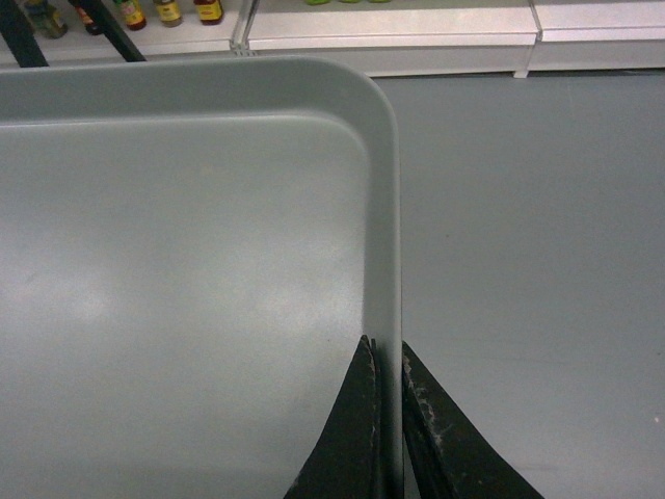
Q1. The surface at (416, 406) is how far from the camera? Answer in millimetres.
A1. approximately 75 mm

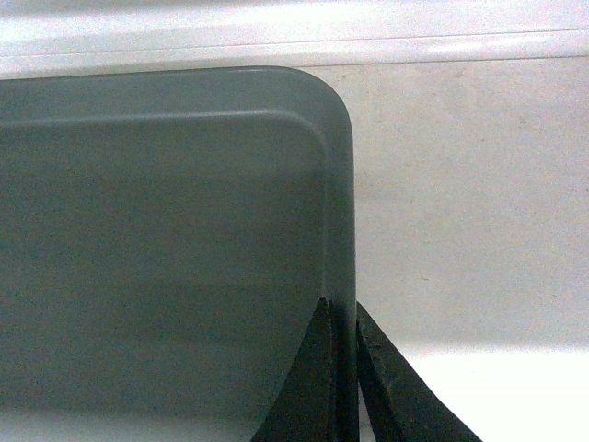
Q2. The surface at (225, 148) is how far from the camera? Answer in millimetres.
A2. approximately 141 mm

